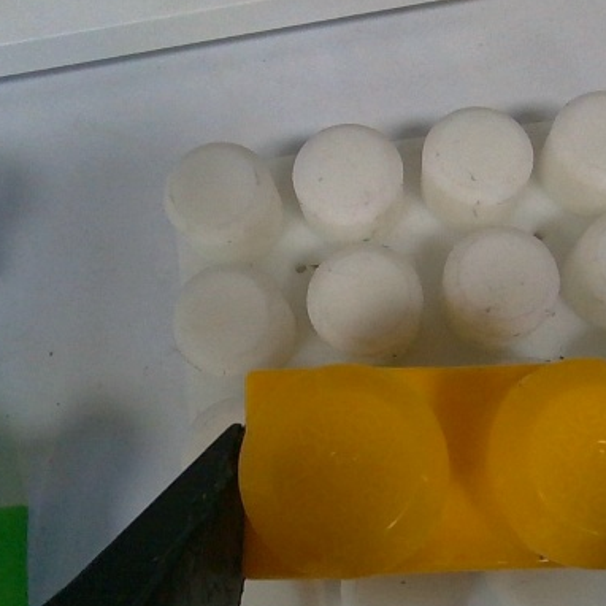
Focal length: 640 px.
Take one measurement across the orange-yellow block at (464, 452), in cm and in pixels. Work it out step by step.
Actual size ≈ 2.8 cm
Edges: (463, 369), (467, 570)
Size in the image = √((467 - 463)² + (570 - 369)²) = 201 px
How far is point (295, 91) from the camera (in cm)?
18.5
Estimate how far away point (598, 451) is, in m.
0.07
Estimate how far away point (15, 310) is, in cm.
16.8
